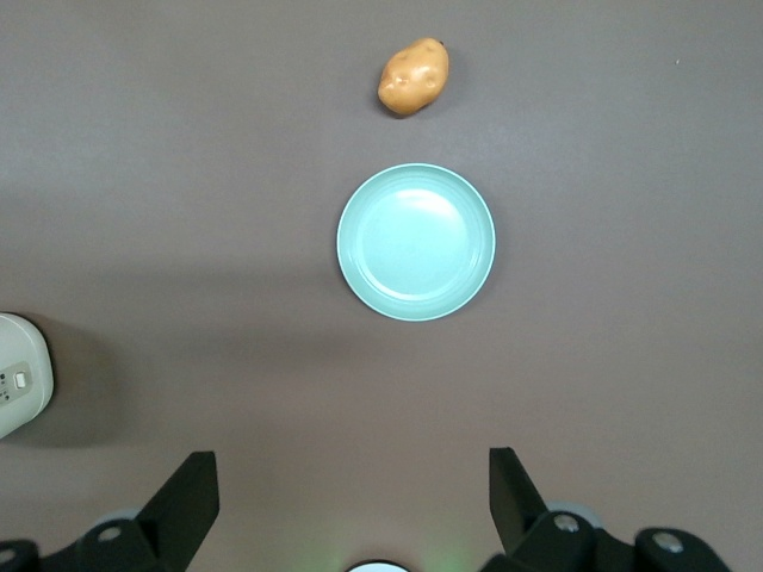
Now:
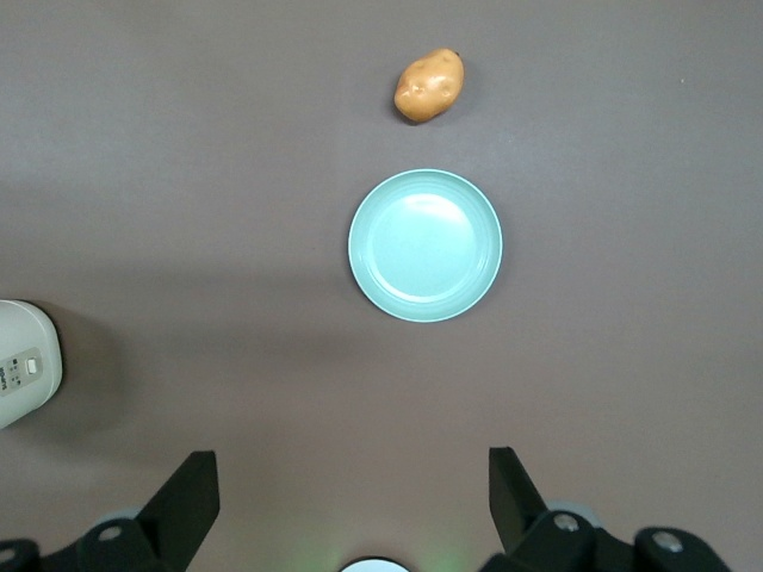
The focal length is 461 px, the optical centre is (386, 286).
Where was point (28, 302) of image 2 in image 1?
[14, 314]
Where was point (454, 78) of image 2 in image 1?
[439, 68]
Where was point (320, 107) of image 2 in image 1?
[302, 104]
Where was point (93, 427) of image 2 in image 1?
[88, 437]
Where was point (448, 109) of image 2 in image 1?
[435, 100]
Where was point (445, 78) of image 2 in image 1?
[429, 68]
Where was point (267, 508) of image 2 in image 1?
[266, 513]
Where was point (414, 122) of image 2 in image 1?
[399, 115]
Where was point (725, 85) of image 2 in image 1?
[723, 64]
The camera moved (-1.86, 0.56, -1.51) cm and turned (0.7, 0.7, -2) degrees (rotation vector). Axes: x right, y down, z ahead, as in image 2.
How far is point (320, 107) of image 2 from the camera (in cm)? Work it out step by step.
Same point in image 1: (302, 104)
Lens distortion: small
Without the rotation = (302, 104) rotated by (-0.7, -0.7, 2) degrees = (303, 107)
Shift in x = 303 - 320 = -17 px
Pixels from centre = 303 - 386 = -83 px
Depth = (focal length * move right - pixels from centre * move ahead) / shift = (461 * (-1.86) - (-83) * (-1.51)) / (-17) = (-857.46 - 125.33) / (-17) = -982.79 / (-17) = 57.8 cm
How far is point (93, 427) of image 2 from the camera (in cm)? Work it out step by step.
Same point in image 1: (88, 437)
Lens distortion: small
Without the rotation = (88, 437) rotated by (-0.7, -0.7, 2) degrees = (73, 434)
Shift in x = 73 - 93 = -20 px
Pixels from centre = 73 - 386 = -313 px
Depth = (focal length * move right - pixels from centre * move ahead) / shift = (461 * (-1.86) - (-313) * (-1.51)) / (-20) = (-857.46 - 472.63) / (-20) = -1330.09 / (-20) = 66.5 cm
